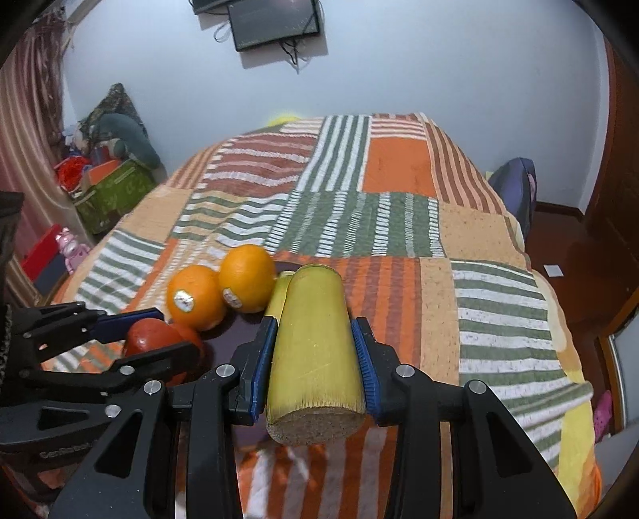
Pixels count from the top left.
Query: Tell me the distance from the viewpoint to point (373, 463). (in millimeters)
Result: 125 mm from the camera.
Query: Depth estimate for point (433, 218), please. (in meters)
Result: It's 0.304 m away.
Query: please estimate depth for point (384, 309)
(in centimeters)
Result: The depth is 21.2 cm.
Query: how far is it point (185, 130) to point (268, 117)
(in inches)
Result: Straight line: 20.4 in.
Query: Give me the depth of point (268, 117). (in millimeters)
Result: 1085 mm, roughly.
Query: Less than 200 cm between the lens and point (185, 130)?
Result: Yes.
